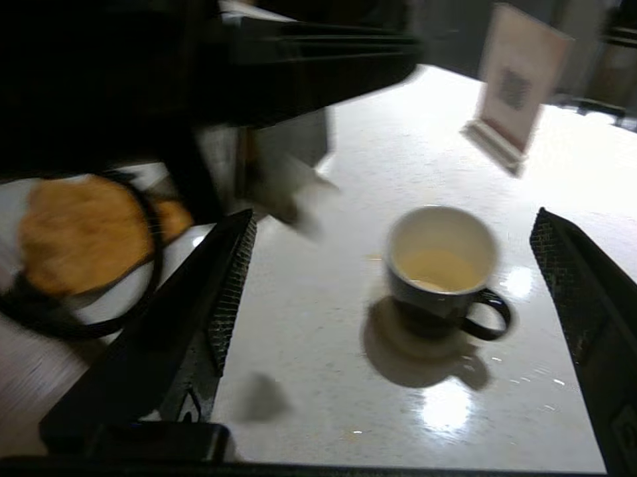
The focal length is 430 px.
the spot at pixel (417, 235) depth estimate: 37 centimeters
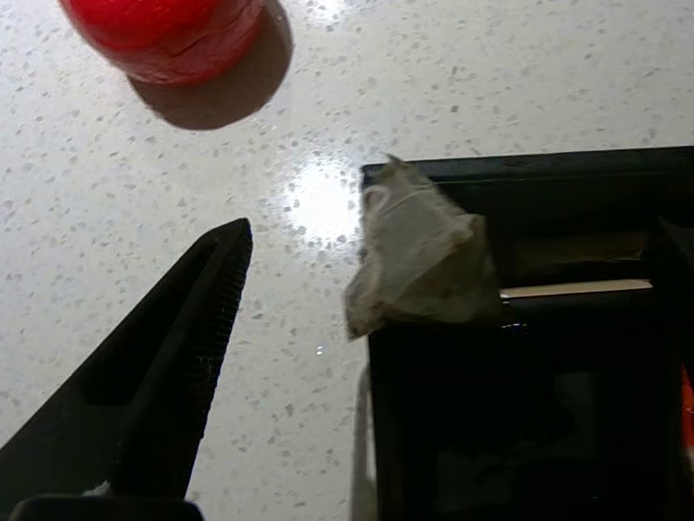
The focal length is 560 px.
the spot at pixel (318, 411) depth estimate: 23 centimeters
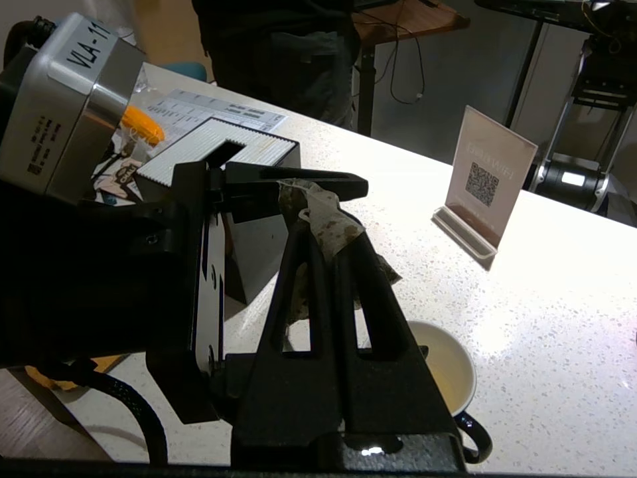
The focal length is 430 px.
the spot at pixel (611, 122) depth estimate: 131 centimeters
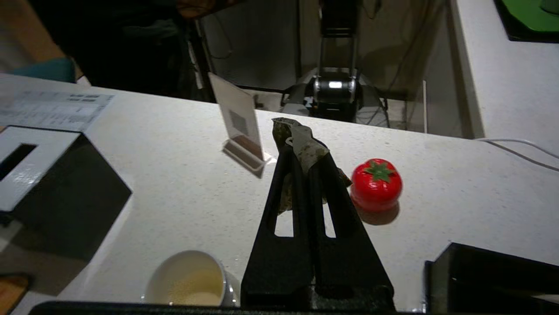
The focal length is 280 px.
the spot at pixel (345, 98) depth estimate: 129 centimeters
